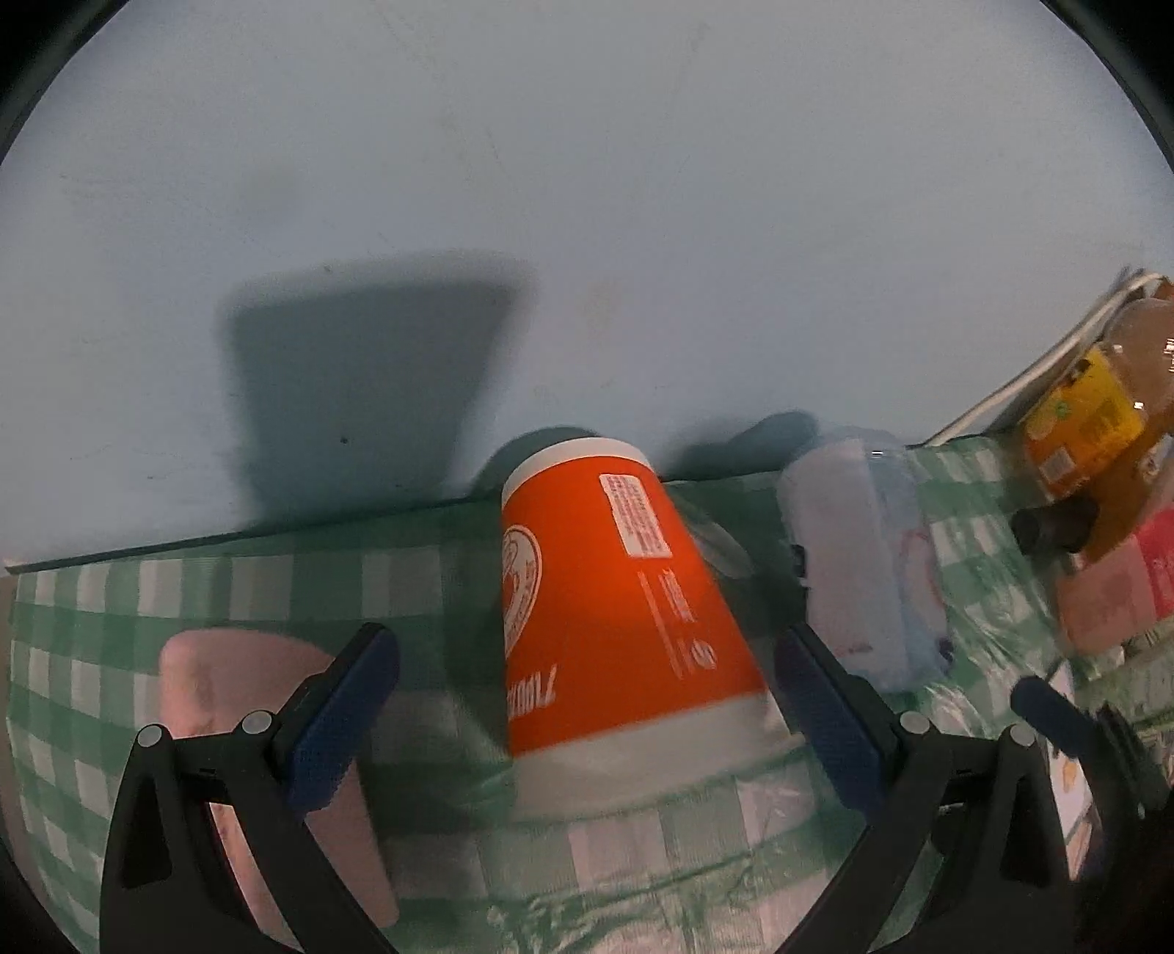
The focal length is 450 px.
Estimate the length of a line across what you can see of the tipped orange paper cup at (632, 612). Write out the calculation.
Physical size ~ 6.7 cm
Edges: (504, 660), (717, 582)
Size in the image = sqrt((717 - 504)**2 + (660 - 582)**2) = 227 px
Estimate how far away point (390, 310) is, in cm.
11.0
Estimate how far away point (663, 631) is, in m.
0.108
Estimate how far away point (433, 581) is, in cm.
18.1
